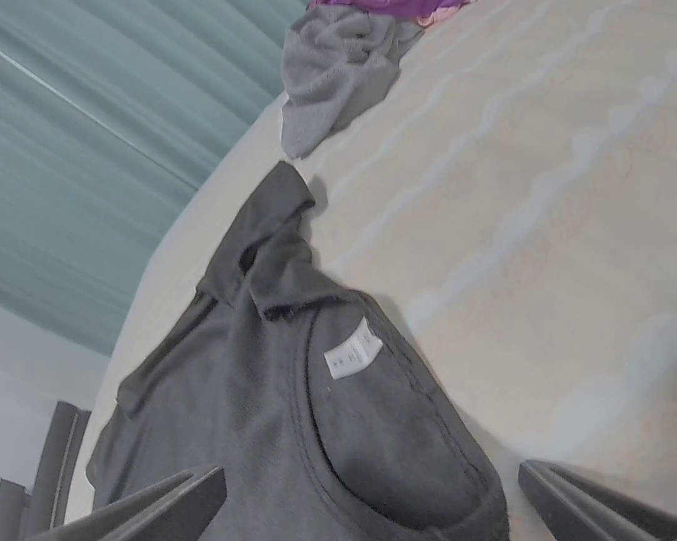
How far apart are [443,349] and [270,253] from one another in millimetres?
145

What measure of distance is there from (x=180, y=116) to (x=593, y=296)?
5.730 feet

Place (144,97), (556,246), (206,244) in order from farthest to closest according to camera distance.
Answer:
(144,97) > (206,244) > (556,246)

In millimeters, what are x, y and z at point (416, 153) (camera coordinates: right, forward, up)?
(53, 216, 82)

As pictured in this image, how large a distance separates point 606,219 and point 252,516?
193 millimetres

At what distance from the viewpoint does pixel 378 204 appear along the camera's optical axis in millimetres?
215

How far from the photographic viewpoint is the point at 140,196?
1.597m

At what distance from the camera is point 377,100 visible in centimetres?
32.3

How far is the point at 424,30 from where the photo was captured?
1.217 feet

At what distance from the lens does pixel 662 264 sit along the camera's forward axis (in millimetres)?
75

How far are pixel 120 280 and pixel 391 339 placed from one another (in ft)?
7.304

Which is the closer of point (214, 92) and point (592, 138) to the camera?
point (592, 138)

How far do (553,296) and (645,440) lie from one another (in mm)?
57

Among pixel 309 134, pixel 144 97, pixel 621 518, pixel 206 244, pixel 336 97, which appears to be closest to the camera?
pixel 621 518

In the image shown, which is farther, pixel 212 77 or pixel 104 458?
pixel 212 77

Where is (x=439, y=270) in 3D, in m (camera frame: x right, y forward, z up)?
(0.047, 0.147, 0.000)

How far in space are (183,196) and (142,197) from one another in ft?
0.738

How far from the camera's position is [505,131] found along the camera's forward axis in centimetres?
16.3

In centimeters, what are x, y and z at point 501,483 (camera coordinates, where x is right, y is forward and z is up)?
(5.0, 7.9, -6.5)

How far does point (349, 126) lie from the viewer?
1.111ft

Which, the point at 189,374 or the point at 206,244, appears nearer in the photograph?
the point at 189,374

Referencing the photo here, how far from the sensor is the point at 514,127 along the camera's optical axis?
0.524 feet

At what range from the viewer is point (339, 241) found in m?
0.224
